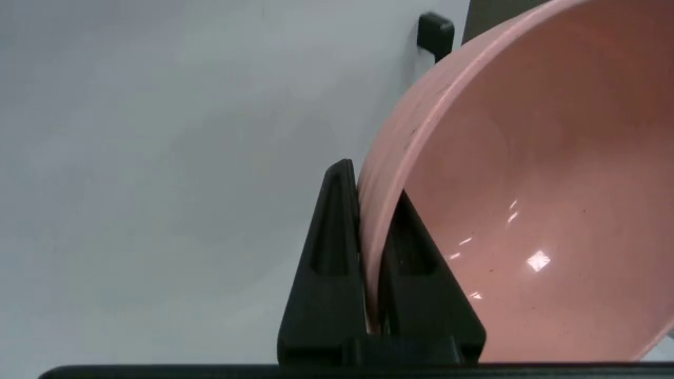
[request] depth from camera for pixel column 209, row 140
(A) 33.0 centimetres
(B) 21.1 centimetres
(C) 13.5 centimetres
[reply] B
[request] What distance separates pixel column 317, row 303 from pixel column 248, row 231?
(A) 5.5 centimetres
(B) 21.3 centimetres
(C) 10.8 centimetres
[reply] B
[request] I need the actual distance from pixel column 179, row 315 to pixel column 65, row 171, not the on-screen one.
(A) 4.0 centimetres
(B) 8.0 centimetres
(C) 16.0 centimetres
(D) 2.0 centimetres
[reply] C
[request] Determine whether pixel column 179, row 315 is located at a distance greater than 20 centimetres from the camera.
(A) No
(B) Yes
[reply] B
[request] How far away from the viewer does pixel column 626, row 302 sit?
(A) 14.4 centimetres
(B) 9.5 centimetres
[reply] A
[request] whats closer to the camera pixel column 58, row 106 or pixel column 248, row 231
(A) pixel column 248, row 231
(B) pixel column 58, row 106
[reply] B
[request] how far is it pixel column 58, row 106 to pixel column 209, row 140
(A) 14.2 centimetres
(B) 7.3 centimetres
[reply] B
[request] Please report the distance between the lens and pixel column 65, row 171.
(A) 9.5 centimetres
(B) 34.0 centimetres
(C) 18.0 centimetres
[reply] C
